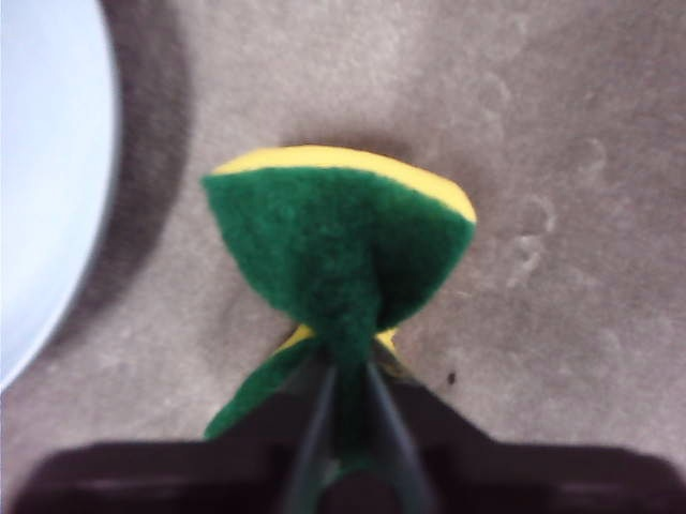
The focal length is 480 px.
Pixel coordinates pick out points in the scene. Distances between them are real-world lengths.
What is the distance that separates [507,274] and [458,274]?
0.048 ft

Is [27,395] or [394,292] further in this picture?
[27,395]

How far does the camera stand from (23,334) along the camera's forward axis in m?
0.138

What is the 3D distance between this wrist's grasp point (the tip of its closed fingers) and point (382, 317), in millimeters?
16

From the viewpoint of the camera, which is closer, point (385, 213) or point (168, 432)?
point (385, 213)

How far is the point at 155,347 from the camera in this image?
15.3 cm

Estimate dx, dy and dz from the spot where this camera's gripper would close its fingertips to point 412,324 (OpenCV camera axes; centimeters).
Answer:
(1.9, -0.4, 1.5)

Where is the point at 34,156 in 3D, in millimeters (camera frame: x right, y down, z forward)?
(-96, -30, 147)

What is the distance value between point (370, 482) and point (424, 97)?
107mm

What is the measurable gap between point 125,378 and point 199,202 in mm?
61

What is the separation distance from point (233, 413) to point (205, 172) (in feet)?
0.240

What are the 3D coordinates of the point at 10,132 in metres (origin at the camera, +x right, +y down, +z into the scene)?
(-0.104, -0.038, 0.148)

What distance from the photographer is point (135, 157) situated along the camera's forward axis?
5.94 inches

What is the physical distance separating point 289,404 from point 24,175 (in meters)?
0.117

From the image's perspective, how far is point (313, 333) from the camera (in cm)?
13.1

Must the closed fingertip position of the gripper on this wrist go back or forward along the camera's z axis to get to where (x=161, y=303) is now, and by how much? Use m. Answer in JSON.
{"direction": "forward", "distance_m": 0.019}

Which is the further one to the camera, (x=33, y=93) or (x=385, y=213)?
(x=33, y=93)

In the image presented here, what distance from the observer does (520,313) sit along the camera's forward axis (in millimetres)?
147

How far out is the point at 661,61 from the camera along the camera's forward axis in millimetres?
142

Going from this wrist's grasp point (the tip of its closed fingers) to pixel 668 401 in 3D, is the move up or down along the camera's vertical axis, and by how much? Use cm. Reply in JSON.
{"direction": "down", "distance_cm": 1.8}

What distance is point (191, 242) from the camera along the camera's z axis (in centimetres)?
15.1

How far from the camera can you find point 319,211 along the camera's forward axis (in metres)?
0.115

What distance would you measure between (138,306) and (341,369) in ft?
0.254

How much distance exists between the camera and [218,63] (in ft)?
0.487

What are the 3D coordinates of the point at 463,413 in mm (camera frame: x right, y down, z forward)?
(34, 49, 149)
